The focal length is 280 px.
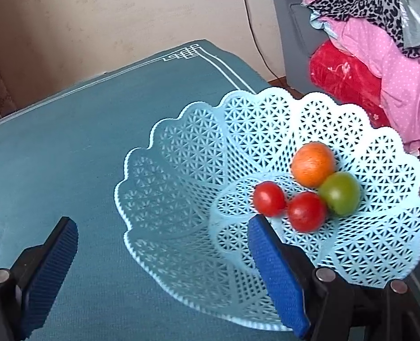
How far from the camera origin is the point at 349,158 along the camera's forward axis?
22.0 cm

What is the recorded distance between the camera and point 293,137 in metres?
0.252

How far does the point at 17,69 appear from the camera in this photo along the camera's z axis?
1.205 m

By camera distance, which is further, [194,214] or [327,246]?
[194,214]

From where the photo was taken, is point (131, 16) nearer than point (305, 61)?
Yes

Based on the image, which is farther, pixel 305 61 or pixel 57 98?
pixel 305 61

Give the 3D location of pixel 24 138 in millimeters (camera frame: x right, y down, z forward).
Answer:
(-328, -52, 413)

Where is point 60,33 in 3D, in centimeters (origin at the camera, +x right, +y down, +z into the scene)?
(-78.5, -73.4, 120.1)

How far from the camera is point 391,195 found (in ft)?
0.571

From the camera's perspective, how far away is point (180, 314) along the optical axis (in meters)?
0.171

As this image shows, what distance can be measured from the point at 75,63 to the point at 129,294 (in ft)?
4.896

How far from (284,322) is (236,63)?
0.424 metres

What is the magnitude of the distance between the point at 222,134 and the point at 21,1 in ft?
4.922

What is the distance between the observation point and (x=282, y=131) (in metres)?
0.255

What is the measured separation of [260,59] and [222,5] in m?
0.433

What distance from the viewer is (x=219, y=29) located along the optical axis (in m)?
1.494

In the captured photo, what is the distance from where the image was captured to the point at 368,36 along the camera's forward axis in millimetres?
981
